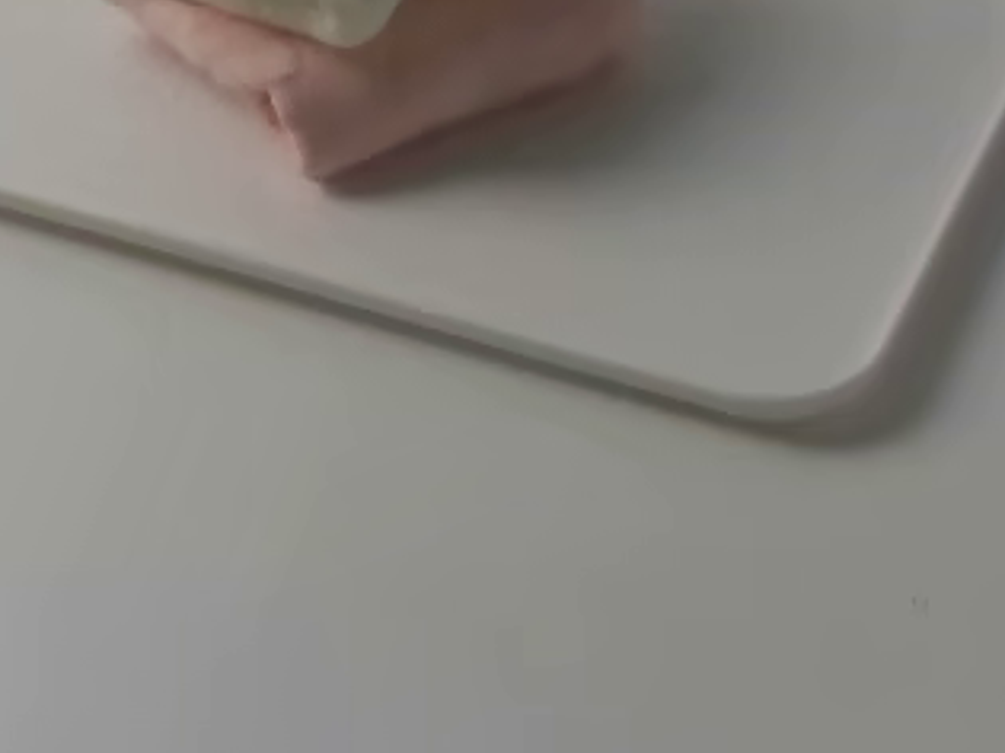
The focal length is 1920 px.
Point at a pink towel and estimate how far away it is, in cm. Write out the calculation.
Pixel: (531, 17)
Endpoints: (204, 77), (640, 14)
Apparent span = √((640 − 204)² + (77 − 14)²) = 441 px
Actual span ≈ 14.0 cm
Depth = focal length × actual span / apparent span = 1920 × 14.0 / 441 = 61.0 cm
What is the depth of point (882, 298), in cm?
56.3
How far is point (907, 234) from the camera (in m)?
0.582
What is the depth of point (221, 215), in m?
0.581
